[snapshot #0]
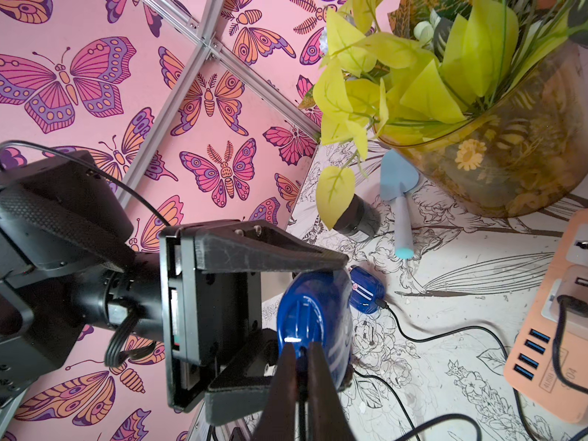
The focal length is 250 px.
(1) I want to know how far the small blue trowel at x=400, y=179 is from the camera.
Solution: About 425 millimeters.
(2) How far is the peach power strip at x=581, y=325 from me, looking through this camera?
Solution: About 157 millimeters.
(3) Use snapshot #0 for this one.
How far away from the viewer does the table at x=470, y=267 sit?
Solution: About 294 millimeters.
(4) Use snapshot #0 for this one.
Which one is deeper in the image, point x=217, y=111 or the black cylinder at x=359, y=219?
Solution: Point x=217, y=111.
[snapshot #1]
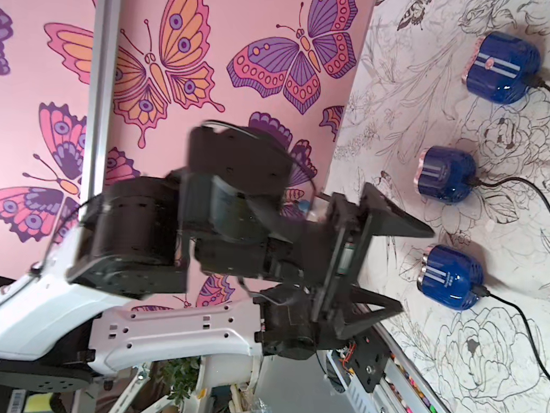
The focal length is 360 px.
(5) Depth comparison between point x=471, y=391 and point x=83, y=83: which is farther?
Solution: Point x=83, y=83.
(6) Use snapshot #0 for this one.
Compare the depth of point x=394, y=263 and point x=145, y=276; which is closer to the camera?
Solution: Point x=145, y=276.
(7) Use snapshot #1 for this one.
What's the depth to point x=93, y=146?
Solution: About 680 millimeters.
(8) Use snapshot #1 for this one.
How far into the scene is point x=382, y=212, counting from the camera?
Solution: About 287 millimeters.
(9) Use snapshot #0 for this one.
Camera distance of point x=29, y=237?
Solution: About 146 millimeters.
